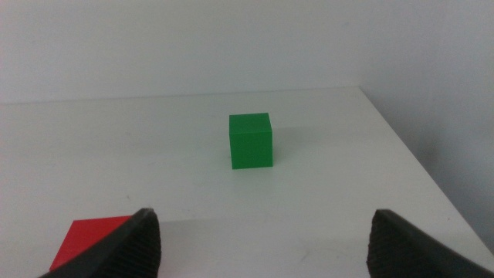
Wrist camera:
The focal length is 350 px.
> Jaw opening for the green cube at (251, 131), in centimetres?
About 4.9 centimetres, judging by the image.
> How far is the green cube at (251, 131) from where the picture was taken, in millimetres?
Close to 403 millimetres.
